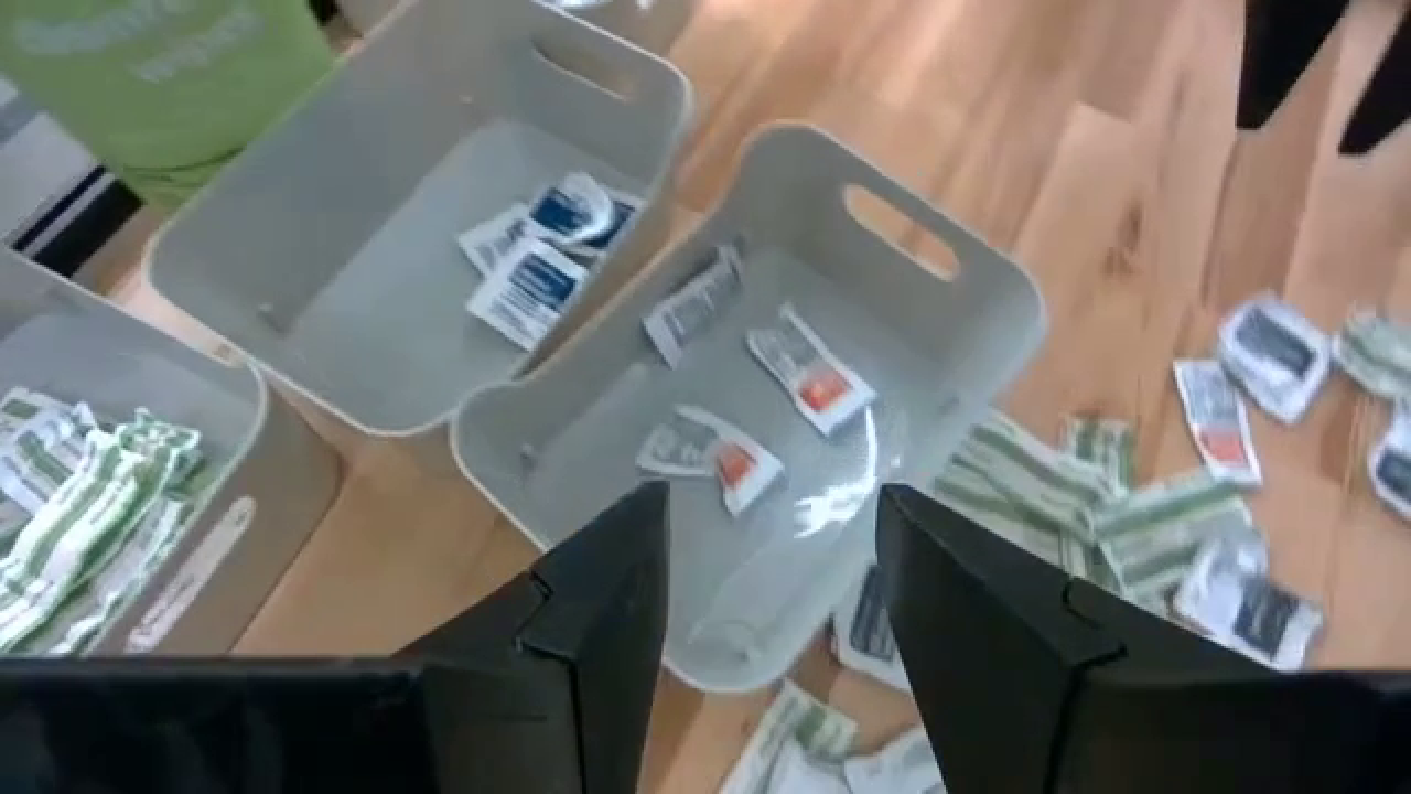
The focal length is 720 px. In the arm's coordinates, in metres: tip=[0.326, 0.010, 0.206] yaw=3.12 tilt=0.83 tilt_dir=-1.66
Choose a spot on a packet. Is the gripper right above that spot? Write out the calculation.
Packet: pixel (830, 393)
Spot straight below the gripper: (700, 674)
Offset right in the image: about 0.057 m
Offset up in the image: about 0.120 m
Image right, in the arm's axes = (cos(yaw), sin(yaw)) = (cos(3.12), sin(3.12)) = (-1.000, 0.022)
Image up, in the arm's axes = (-sin(yaw), cos(yaw)) = (-0.022, -1.000)
Move = offset right * image right + offset up * image up = 0.057 * (-1.000, 0.022) + 0.120 * (-0.022, -1.000) = (-0.060, -0.119) m
New position = tip + move = (0.326, 0.010) + (-0.060, -0.119) = (0.266, -0.109) m
Distance to move = sqrt((-0.060)^2 + (-0.119)^2) = 0.133 m
Lined up (within 0.02 m)? 0.133 >= 0.02, so no
